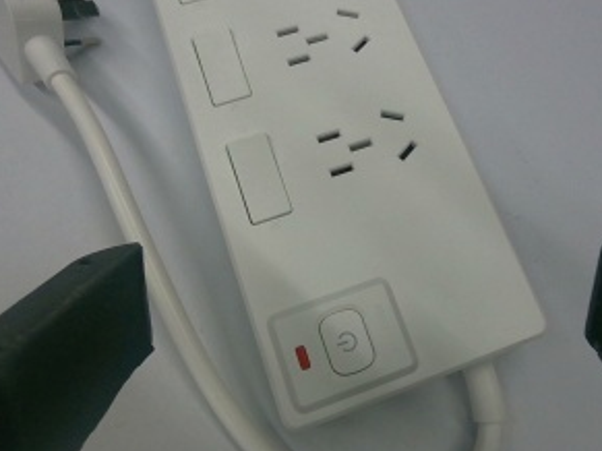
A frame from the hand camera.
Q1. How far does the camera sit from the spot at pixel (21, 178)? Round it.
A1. 0.18 metres

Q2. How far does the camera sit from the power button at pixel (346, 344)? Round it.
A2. 0.13 metres

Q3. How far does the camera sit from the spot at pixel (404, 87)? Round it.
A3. 0.15 metres

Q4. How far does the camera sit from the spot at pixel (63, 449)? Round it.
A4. 0.07 metres

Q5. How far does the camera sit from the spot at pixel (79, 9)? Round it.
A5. 0.17 metres

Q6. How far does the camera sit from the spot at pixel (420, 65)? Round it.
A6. 0.16 metres

